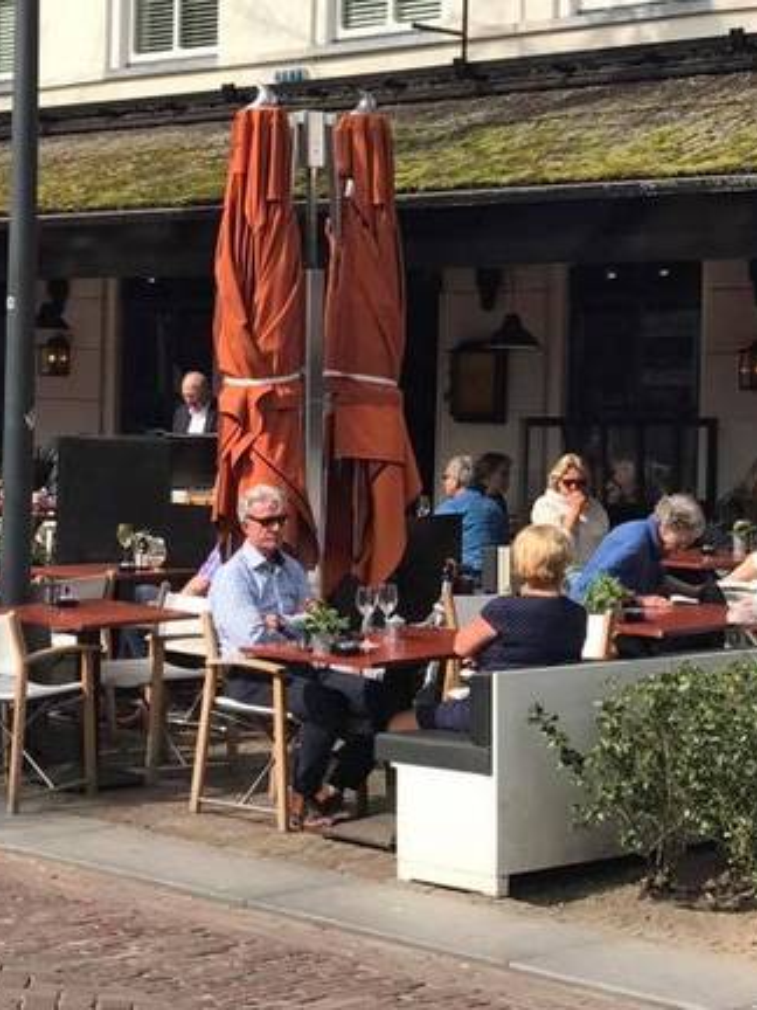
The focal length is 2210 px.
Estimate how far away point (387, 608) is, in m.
9.555
